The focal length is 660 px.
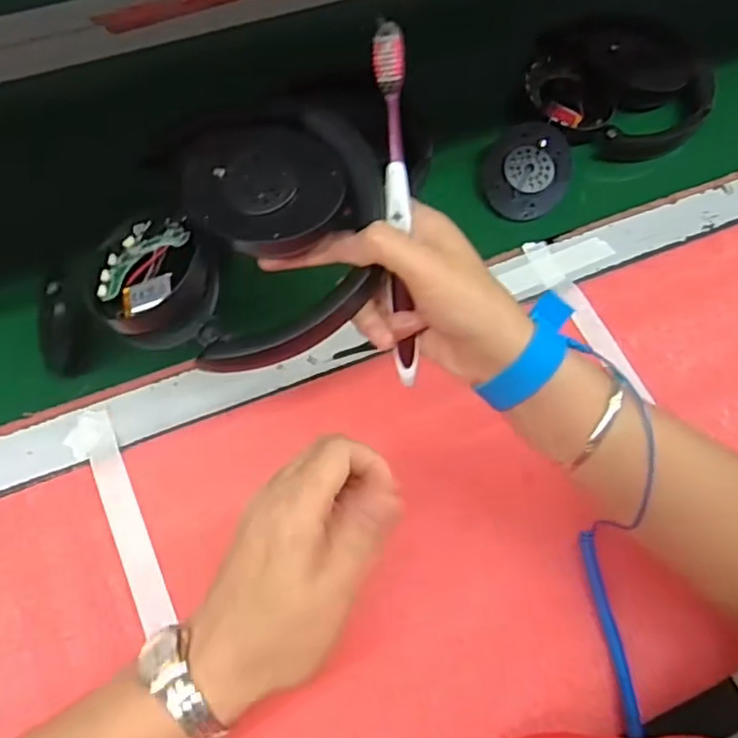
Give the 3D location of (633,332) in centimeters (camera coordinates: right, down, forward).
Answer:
(19.1, -2.8, 49.3)

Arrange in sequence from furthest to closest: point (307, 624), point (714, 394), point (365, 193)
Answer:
1. point (714, 394)
2. point (365, 193)
3. point (307, 624)

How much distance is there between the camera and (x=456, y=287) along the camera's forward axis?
313 mm

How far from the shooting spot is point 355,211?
34.9cm

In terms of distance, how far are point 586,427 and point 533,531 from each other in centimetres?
10.6

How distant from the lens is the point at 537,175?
1.748 feet

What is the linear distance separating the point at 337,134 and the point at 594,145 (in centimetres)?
31.3

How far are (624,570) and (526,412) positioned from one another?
0.445 feet

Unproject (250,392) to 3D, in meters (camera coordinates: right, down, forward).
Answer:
(-0.084, 0.016, 0.453)

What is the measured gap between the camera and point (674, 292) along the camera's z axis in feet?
1.69

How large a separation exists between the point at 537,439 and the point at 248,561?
16.8 centimetres

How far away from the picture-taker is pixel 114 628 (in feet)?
1.24

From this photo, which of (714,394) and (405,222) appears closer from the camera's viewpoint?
(405,222)

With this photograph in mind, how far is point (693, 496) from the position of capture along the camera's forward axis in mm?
368

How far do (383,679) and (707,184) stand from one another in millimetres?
473

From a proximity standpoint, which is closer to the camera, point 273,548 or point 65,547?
point 273,548

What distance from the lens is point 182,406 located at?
1.451ft

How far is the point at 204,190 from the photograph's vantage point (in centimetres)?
34.9

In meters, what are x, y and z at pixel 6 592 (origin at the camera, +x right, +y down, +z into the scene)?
(-0.215, 0.132, 0.378)

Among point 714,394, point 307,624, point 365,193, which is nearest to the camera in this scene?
point 307,624

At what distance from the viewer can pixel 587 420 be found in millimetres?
344

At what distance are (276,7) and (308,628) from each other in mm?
556

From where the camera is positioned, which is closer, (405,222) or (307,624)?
(307,624)
